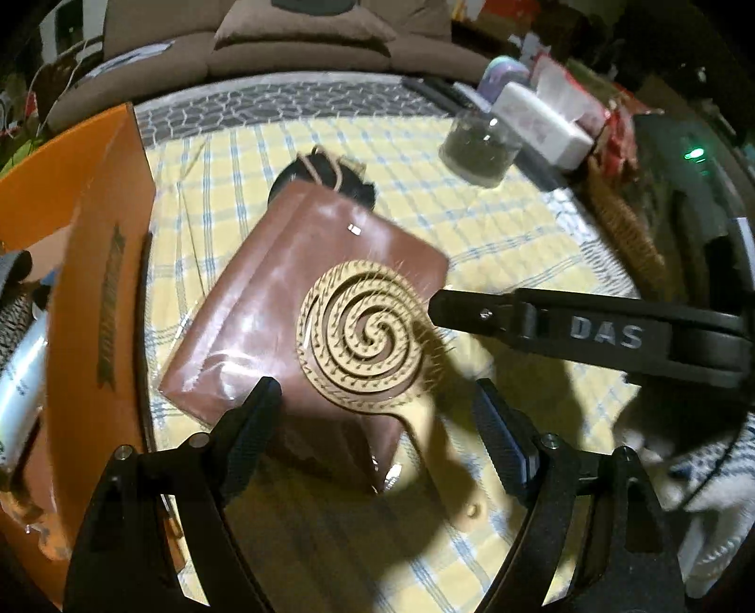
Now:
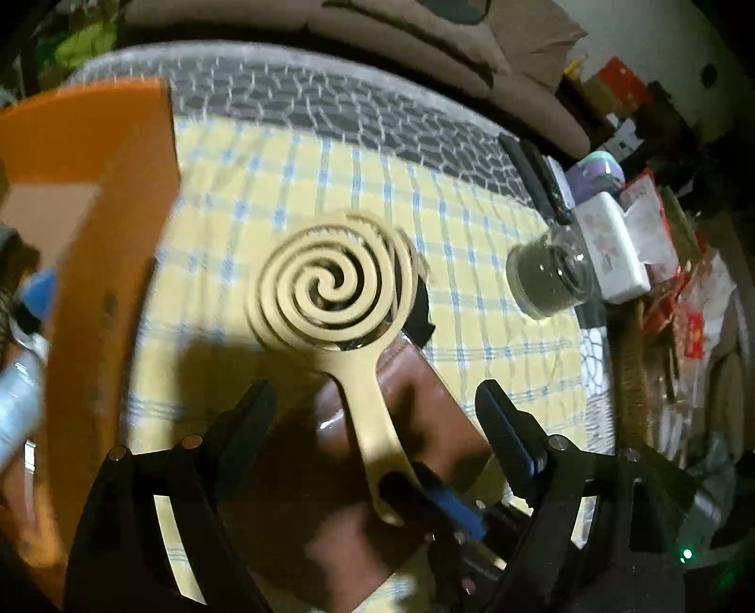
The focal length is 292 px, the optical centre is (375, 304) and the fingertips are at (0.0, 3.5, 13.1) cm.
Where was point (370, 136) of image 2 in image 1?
[290, 113]
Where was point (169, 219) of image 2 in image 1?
[154, 207]
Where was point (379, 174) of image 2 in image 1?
[305, 131]
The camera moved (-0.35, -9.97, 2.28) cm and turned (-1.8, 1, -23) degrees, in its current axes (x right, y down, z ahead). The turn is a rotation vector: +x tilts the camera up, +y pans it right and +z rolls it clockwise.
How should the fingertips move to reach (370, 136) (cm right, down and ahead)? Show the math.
Same point in image 1: (290, 113)
Lens distortion: too large to triangulate
Depth ≈ 27.0 cm
Right of the camera ≈ -0.5 cm
Down from the camera ≈ -17.6 cm
Offset = (right, down, depth) - fingertips = (-0.5, -17.6, 27.0) - (0.0, 3.5, 13.1) = (-0.5, -21.1, 13.9) cm
Between the fingers? no
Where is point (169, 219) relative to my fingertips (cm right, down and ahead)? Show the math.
Same point in image 1: (154, 207)
Lens distortion: too large to triangulate
Depth ≈ 15.8 cm
Right of the camera ≈ -14.2 cm
Down from the camera ≈ -5.8 cm
Offset = (right, down, depth) - fingertips = (-14.2, -5.8, 15.8) - (0.0, 3.5, 13.1) = (-14.2, -9.3, 2.7) cm
Between the fingers? no
